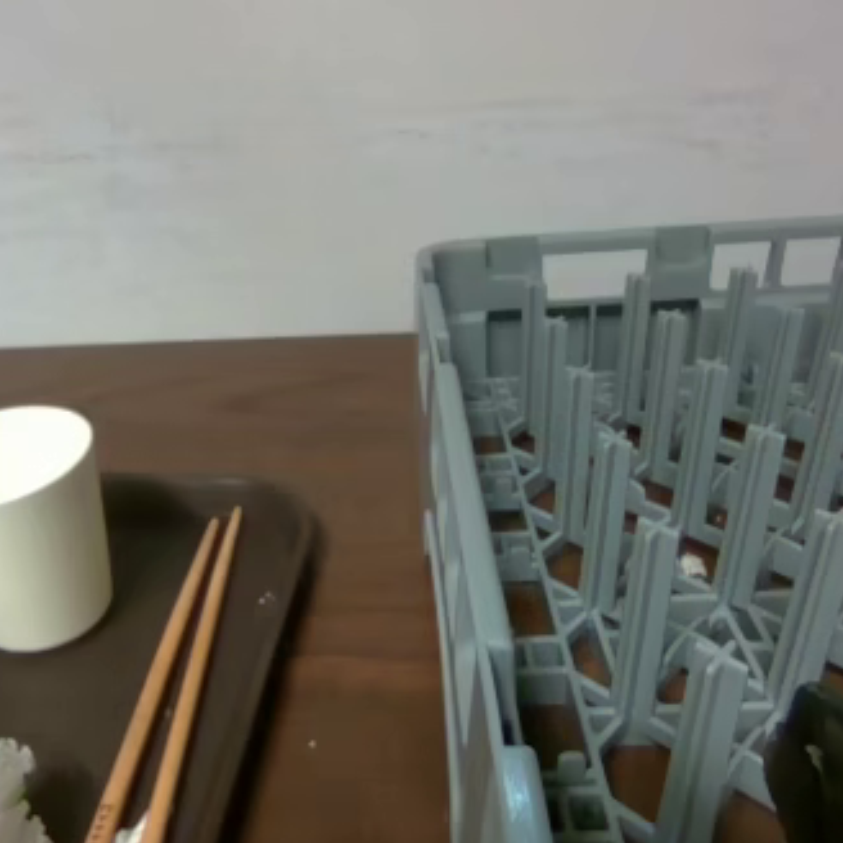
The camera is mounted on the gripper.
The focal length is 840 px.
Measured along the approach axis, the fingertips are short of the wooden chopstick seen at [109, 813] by 12.7 cm.
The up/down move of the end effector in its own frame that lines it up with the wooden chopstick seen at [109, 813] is 14.7 cm down.
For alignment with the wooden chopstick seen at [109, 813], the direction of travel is left.
